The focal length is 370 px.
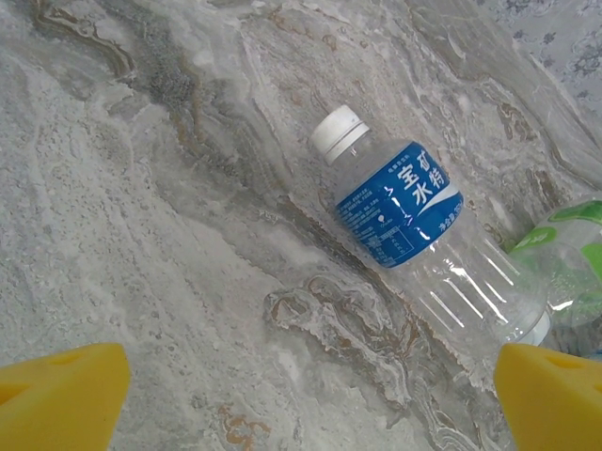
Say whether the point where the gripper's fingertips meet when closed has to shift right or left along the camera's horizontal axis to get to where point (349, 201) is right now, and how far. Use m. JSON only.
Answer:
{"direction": "right", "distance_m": 0.023}

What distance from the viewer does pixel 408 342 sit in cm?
22.8

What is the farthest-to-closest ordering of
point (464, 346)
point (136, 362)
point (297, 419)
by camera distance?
point (464, 346)
point (297, 419)
point (136, 362)

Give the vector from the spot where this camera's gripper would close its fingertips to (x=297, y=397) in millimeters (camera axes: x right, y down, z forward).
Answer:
(-5, 54, 97)

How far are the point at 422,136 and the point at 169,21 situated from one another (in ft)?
0.67

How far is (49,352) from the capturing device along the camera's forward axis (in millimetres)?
153

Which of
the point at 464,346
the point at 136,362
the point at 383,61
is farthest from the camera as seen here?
the point at 383,61

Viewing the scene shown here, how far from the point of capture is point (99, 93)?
200 millimetres

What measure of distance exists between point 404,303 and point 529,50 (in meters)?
0.40

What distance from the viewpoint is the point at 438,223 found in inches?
7.49

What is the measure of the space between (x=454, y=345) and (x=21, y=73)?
0.28m

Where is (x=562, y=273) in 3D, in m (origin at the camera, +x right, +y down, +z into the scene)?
(0.165, 0.031, 0.234)

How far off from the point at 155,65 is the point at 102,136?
5.9 cm

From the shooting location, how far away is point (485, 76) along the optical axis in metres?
0.37

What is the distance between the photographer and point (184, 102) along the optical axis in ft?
0.72

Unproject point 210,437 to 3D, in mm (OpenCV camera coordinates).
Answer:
(-44, 97, 167)

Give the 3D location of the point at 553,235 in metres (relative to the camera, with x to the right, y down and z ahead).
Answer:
(0.176, 0.007, 0.260)

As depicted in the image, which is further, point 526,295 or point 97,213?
point 526,295

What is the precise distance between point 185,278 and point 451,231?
140mm

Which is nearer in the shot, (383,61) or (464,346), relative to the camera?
(464,346)

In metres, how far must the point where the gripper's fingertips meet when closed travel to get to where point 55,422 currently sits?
0.05

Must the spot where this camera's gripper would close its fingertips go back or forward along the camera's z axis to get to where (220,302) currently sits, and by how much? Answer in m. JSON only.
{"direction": "forward", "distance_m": 0.097}

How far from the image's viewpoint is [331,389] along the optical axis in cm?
19.8

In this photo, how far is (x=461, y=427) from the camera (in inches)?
8.80

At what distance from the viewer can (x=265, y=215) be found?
21.7 centimetres

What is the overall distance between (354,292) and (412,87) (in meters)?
0.19

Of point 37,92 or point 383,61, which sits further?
point 383,61
